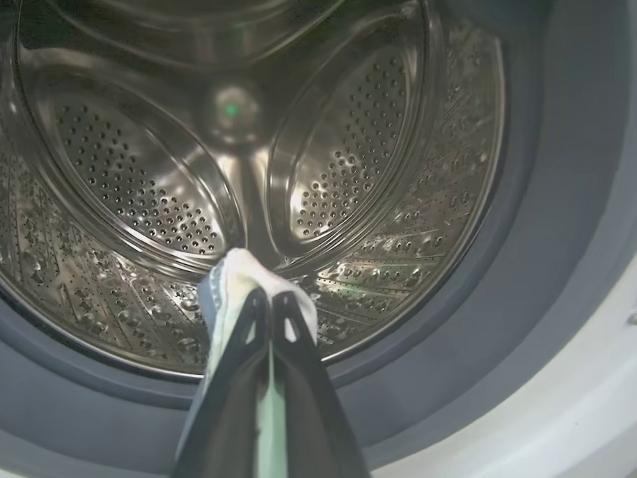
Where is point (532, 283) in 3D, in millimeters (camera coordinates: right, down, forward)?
(109, 23, 186)

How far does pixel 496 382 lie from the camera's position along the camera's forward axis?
190 mm

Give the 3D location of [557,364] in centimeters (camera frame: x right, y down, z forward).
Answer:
(12.2, 6.5, 18.8)

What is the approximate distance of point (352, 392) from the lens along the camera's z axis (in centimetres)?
23.5

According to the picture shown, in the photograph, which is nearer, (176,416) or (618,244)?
(618,244)

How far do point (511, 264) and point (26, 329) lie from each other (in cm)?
28.5

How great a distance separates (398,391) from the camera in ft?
0.73

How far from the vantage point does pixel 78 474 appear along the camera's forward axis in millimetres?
153

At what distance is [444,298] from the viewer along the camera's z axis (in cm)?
24.0

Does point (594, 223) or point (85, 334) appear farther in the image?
point (85, 334)

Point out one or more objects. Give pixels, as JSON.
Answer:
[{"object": "cloth", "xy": [235, 267]}, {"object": "steel drum", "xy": [133, 180]}]

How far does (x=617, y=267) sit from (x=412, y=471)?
0.15 meters

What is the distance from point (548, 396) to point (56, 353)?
0.28 metres

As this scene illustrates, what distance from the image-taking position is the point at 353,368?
0.25 m

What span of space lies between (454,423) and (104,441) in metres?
0.19

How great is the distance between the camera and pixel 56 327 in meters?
0.20

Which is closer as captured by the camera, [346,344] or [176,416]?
[176,416]

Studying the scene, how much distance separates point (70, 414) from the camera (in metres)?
0.17
